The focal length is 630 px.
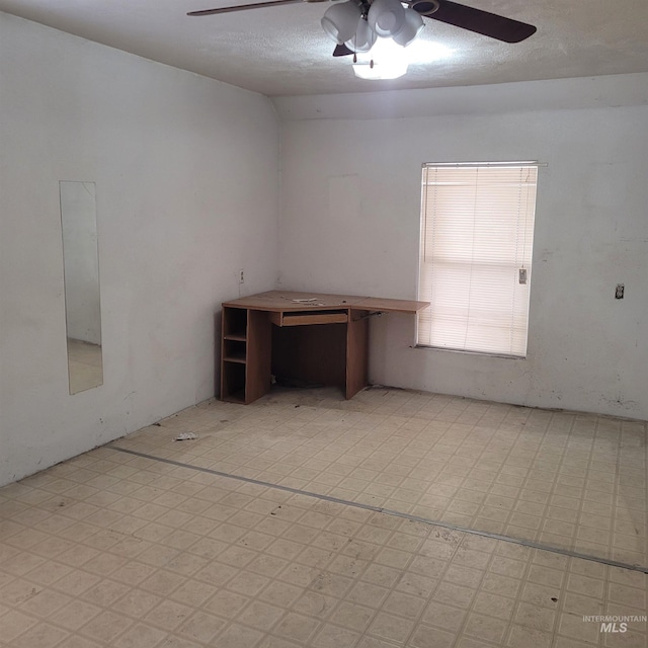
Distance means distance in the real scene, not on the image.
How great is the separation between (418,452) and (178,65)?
10.4 ft

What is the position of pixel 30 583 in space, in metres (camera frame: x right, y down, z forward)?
(-1.27, 1.13, 2.74)

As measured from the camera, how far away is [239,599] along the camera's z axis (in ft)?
8.71

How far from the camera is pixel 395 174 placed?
5.50 m

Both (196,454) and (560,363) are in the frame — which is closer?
(196,454)

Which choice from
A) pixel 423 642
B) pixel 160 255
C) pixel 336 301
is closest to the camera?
pixel 423 642

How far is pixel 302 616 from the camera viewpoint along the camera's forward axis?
8.38ft

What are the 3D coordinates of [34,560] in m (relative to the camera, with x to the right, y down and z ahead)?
(-1.34, 1.09, 2.92)

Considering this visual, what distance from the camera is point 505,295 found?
530 cm

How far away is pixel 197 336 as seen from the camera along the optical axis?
16.7ft

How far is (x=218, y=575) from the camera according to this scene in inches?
111

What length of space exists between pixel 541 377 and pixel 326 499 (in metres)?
2.50

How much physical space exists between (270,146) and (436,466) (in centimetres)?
333

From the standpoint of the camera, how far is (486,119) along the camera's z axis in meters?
5.12

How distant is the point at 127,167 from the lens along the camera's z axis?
4.25 meters

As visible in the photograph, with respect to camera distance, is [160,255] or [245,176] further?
[245,176]

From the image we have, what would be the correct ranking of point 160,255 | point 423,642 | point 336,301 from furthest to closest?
point 336,301 > point 160,255 > point 423,642

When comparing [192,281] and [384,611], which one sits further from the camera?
[192,281]

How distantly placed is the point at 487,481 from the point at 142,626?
86.1 inches

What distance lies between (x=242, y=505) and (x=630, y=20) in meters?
3.23

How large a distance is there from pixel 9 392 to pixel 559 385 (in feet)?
13.3

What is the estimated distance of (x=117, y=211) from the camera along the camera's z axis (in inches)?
166

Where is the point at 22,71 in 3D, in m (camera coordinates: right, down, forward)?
(-1.66, -1.39, 3.47)
